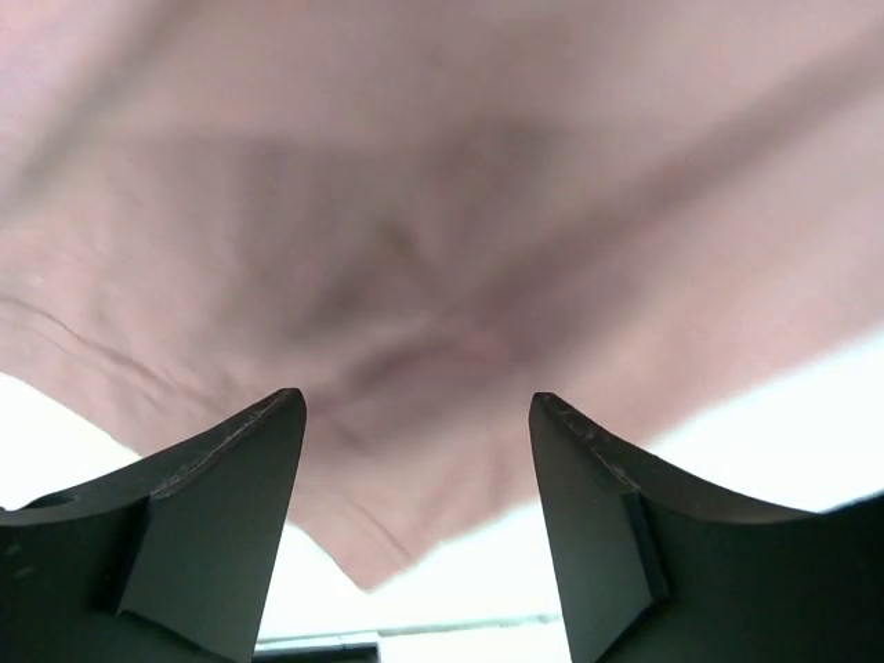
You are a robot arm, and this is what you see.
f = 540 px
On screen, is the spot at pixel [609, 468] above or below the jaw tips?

below

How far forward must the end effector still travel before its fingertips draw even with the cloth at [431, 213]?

36 mm

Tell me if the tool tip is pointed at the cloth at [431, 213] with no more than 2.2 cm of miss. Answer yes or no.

no

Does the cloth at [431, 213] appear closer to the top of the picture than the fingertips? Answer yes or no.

yes

